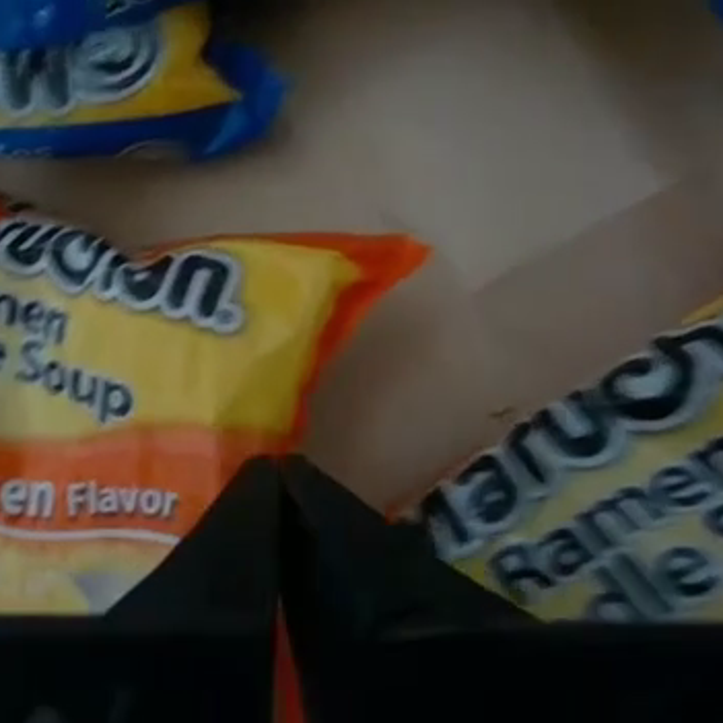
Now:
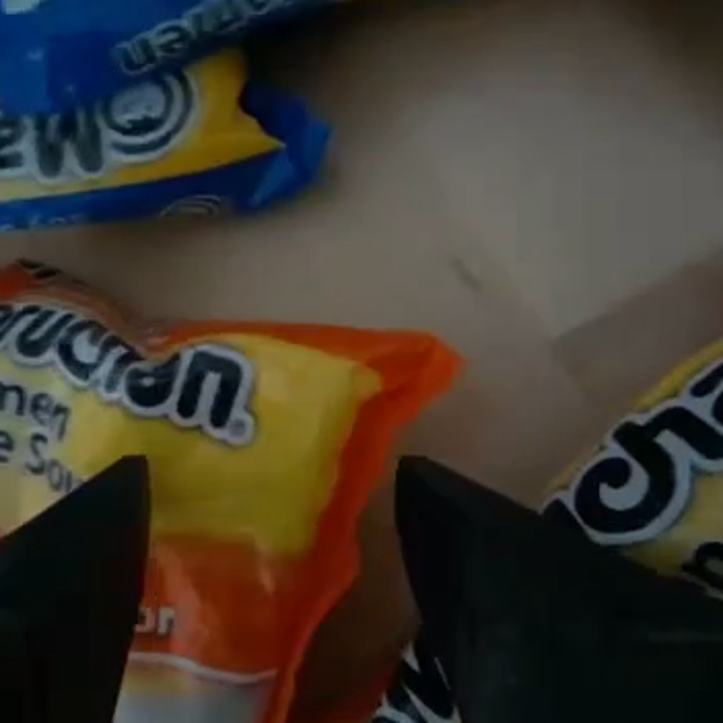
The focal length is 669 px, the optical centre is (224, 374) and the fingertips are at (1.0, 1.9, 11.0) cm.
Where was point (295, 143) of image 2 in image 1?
[251, 97]
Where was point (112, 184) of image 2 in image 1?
[77, 121]
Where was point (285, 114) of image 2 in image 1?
[243, 69]
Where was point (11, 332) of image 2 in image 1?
[0, 244]
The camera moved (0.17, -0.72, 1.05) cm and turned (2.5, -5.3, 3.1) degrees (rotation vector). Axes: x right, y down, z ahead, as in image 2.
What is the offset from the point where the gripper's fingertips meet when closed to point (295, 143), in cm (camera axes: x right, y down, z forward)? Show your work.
Same point in image 1: (251, 97)
Lens distortion: small
Without the rotation = (251, 97) rotated by (-2.5, 5.3, -3.1) degrees = (298, 126)
Disparity in y = 126 - 143 = -17 px
Pixels from centre = 126 - 374 = -248 px
Depth = (focal length * move down - pixels from centre * move ahead) / disparity = (669 * (-0.72) - (-248) * 1.05) / (-17) = (-481.68 - (-260.4)) / (-17) = -221.28 / (-17) = 13.0 cm
Right of the camera = (x - centre x) * depth / focal length = (295 - 224) * 13.0 / 669 = 1.4 cm
Down from the camera = (y - centre y) * depth / focal length = (143 - 374) * 13.0 / 669 = -4.5 cm
Offset = (right, down, depth) - fingertips = (1.4, -4.5, 13.0) - (1.0, 1.9, 11.0) = (0.4, -6.4, 2.0) cm
Between the fingers? no
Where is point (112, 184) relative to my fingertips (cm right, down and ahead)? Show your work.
Same point in image 1: (77, 121)
Lens distortion: small
Without the rotation = (77, 121) rotated by (-2.5, 5.3, -3.1) degrees = (130, 164)
Disparity in y = 164 - 184 = -20 px
Pixels from centre = 164 - 374 = -210 px
Depth = (focal length * move down - pixels from centre * move ahead) / disparity = (669 * (-0.72) - (-210) * 1.05) / (-20) = (-481.68 - (-220.5)) / (-20) = -261.18 / (-20) = 13.1 cm
Right of the camera = (x - centre x) * depth / focal length = (112 - 224) * 13.1 / 669 = -2.2 cm
Down from the camera = (y - centre y) * depth / focal length = (184 - 374) * 13.1 / 669 = -3.7 cm
Offset = (right, down, depth) - fingertips = (-2.2, -3.7, 13.1) - (1.0, 1.9, 11.0) = (-3.2, -5.6, 2.1) cm
Between the fingers? no
